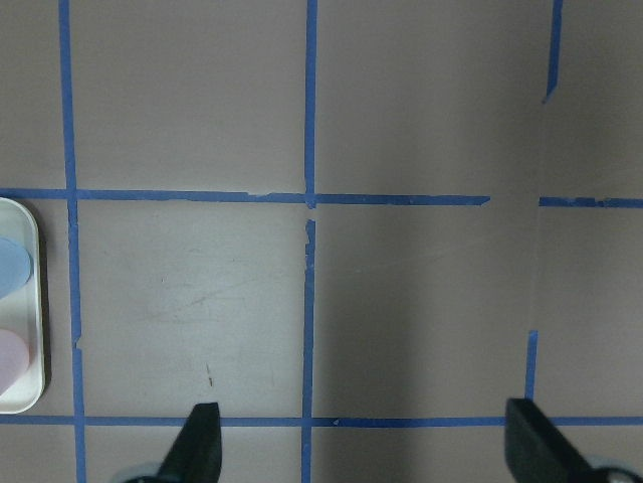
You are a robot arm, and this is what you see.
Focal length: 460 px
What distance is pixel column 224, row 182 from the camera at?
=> ~471 millimeters
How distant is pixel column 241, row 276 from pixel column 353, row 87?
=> ~223 millimeters
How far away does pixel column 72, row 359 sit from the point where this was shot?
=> ~486 millimeters
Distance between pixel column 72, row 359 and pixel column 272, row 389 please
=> ~211 millimeters
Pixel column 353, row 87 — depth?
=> ~465 millimeters
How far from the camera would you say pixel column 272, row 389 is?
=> ~496 millimeters
